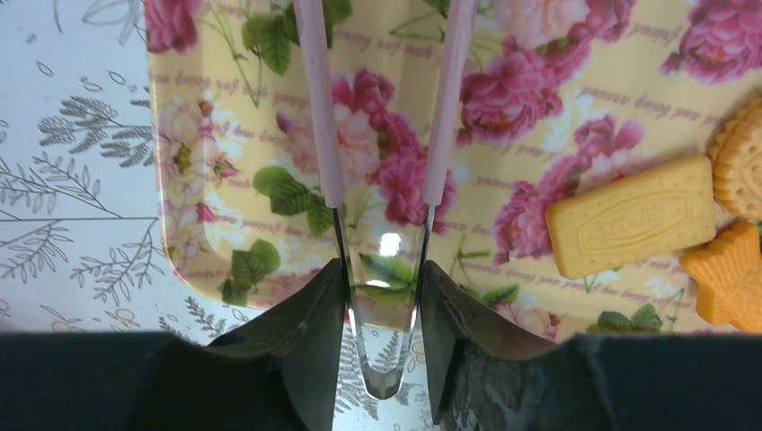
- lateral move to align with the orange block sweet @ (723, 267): Right: 12.9 cm
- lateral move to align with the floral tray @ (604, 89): Right: 7.4 cm
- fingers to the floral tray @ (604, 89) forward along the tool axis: 3.5 cm
